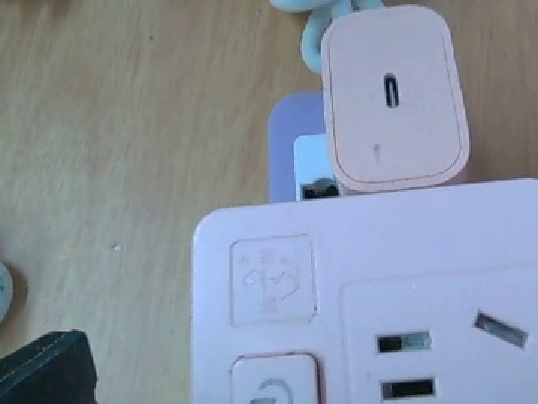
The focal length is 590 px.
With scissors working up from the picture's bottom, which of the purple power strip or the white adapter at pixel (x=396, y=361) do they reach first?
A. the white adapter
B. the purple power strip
A.

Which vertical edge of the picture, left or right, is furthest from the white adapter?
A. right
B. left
B.

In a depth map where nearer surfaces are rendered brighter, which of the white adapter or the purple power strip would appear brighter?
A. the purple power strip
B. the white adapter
B.

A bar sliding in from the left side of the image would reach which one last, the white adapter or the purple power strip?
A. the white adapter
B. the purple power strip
A.

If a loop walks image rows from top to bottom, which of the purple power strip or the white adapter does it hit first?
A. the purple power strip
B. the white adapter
A.

